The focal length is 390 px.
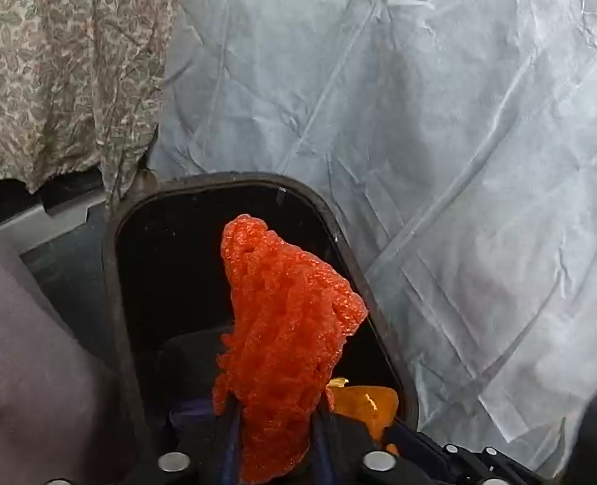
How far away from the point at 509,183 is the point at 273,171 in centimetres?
28.4

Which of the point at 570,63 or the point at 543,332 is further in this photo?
the point at 543,332

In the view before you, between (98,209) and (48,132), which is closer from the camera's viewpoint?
(48,132)

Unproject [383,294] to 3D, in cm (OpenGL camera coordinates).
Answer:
(8.6, -5.1, -37.8)

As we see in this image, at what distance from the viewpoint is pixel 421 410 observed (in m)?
0.37

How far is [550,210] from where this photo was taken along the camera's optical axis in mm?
236

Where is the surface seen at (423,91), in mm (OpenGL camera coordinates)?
(102, 126, -289)

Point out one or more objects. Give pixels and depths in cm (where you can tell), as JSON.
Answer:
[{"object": "large white sheet", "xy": [495, 120], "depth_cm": 25.2}, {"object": "black trash bin", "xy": [131, 271]}, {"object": "red foam fruit net", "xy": [286, 334]}, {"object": "paisley cloth", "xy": [24, 38], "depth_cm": 44.3}]

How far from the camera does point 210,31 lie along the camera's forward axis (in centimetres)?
44.3

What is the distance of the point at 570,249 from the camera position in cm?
23.0

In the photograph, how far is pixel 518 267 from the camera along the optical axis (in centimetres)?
25.9

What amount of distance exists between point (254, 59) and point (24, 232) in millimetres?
757

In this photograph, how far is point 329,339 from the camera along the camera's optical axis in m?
0.11

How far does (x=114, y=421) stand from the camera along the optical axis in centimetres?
23.6

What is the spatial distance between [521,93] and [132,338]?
343 millimetres

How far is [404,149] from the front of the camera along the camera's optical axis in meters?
0.32

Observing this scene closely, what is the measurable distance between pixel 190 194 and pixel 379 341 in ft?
0.72

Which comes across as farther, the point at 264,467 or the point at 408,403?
the point at 408,403
